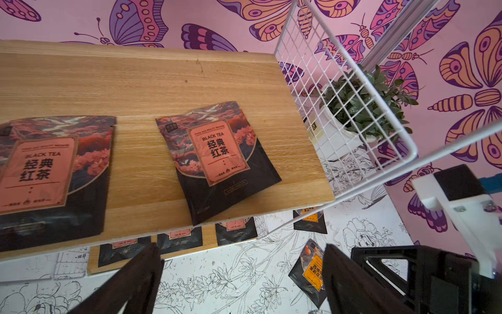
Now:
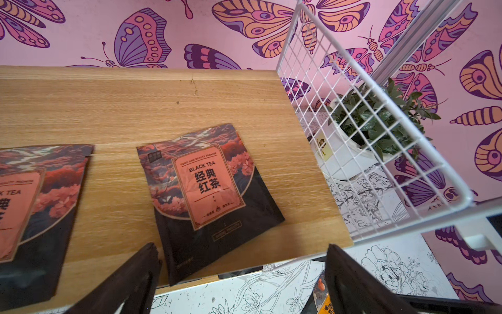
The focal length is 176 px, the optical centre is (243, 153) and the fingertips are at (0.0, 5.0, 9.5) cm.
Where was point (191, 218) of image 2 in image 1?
[206, 177]
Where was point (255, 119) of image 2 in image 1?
[256, 98]
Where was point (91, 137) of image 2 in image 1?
[112, 110]
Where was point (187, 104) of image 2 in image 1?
[195, 83]
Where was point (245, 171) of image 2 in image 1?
[248, 141]
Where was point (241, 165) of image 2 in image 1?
[246, 136]
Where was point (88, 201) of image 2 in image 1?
[118, 163]
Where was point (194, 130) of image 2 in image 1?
[203, 106]
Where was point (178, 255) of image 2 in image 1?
[198, 204]
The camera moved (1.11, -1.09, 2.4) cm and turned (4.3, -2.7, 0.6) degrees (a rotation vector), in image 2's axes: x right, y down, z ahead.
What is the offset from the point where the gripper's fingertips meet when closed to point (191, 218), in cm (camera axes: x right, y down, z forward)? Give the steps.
Match in image 1: (206, 177)
Lens distortion: small
Corrected for the turn = (206, 177) rotated by (-4.3, 2.7, -0.6) degrees = (214, 191)
Disparity in y = 191 - 218 = -27 px
Pixels from centre = 191 - 153 = 38 px
Depth = (focal length * move down - pixels from centre * move ahead) / disparity = (176 * (-1.09) - 38 * 2.4) / (-27) = (-191.84 - 91.2) / (-27) = -283.04 / (-27) = 10.5 cm
Right of the camera ~ -3.1 cm
Down from the camera ~ 3.6 cm
From the fingertips = (right, down, depth) - fingertips = (-3.1, 3.6, 10.5) - (0.0, 5.0, 9.5) = (-3.1, -1.4, 1.0) cm
If I closed now, would that point be between the fingertips? no
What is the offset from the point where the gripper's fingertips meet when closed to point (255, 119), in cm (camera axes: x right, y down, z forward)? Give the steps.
Match in image 1: (256, 98)
Lens distortion: small
Corrected for the turn = (256, 98) rotated by (-4.3, 2.7, -0.6) degrees = (264, 112)
Disparity in x = 264 - 255 = 9 px, too small to triangulate
Estimated depth ~ 17.3 cm
Right of the camera ~ 1.2 cm
Down from the camera ~ -3.1 cm
From the fingertips = (right, down, depth) - fingertips = (1.2, -3.1, 17.3) - (0.0, 5.0, 9.5) = (1.2, -8.1, 7.8) cm
If I closed now, would that point be between the fingertips? no
